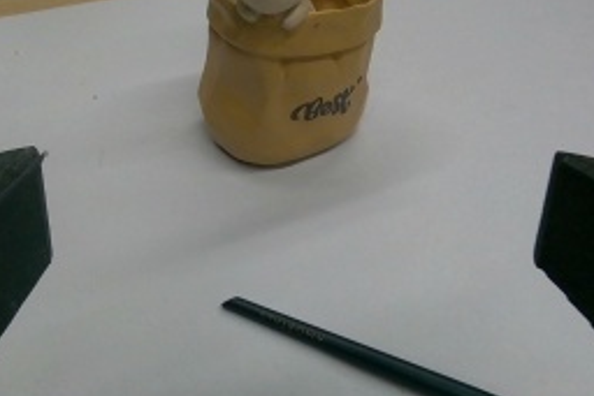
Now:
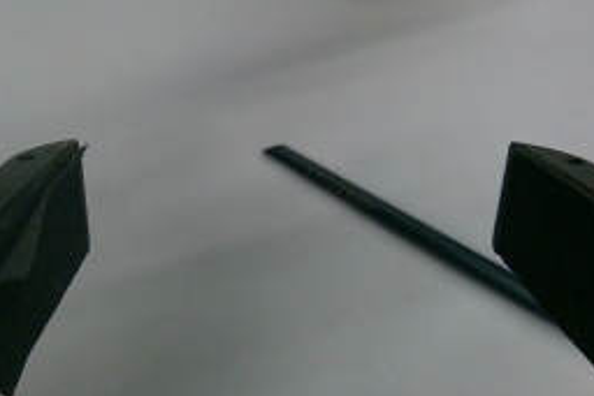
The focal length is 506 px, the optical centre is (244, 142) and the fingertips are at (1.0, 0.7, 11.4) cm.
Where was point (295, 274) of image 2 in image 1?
out of view
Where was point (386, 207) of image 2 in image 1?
[333, 337]
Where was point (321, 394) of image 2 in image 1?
out of view
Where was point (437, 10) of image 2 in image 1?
[353, 189]
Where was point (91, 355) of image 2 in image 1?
out of view
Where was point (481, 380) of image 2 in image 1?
out of view
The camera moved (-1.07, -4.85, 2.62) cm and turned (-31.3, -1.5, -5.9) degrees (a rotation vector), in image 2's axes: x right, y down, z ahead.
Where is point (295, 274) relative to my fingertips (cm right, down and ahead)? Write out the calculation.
In image 1: out of view, so can't triangulate
Depth ≈ 15.0 cm
Right of the camera = (x - centre x) × depth / focal length = (295 - 244) × 15.0 / 506 = 1.5 cm
Down from the camera = (y - centre y) × depth / focal length = (274 - 142) × 15.0 / 506 = 3.9 cm
Offset = (right, down, depth) - fingertips = (1.5, 3.9, 15.0) - (1.0, 0.7, 11.4) = (0.5, 3.2, 3.6) cm
Between the fingers? no
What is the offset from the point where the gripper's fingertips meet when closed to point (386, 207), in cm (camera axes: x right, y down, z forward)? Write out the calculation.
In image 1: (333, 337)
Lens distortion: small
With the camera's turn undone = (333, 337) rotated by (31.3, 1.5, 5.9) degrees = (336, 60)
Shift in y = 60 - 207 = -147 px
Pixels from centre = 60 - 142 = -82 px
Depth = (focal length × move down - pixels from centre × move ahead) / shift = (506 × (-4.85) - (-82) × 2.62) / (-147) = (-2454.1 - (-214.84)) / (-147) = -2239.26 / (-147) = 15.2 cm
Right of the camera = (x - centre x) × depth / focal length = (386 - 244) × 15.2 / 506 = 4.3 cm
Down from the camera = (y - centre y) × depth / focal length = (207 - 142) × 15.2 / 506 = 2.0 cm
Offset = (right, down, depth) - fingertips = (4.3, 2.0, 15.2) - (1.0, 0.7, 11.4) = (3.3, 1.3, 3.8) cm
Between the fingers? no
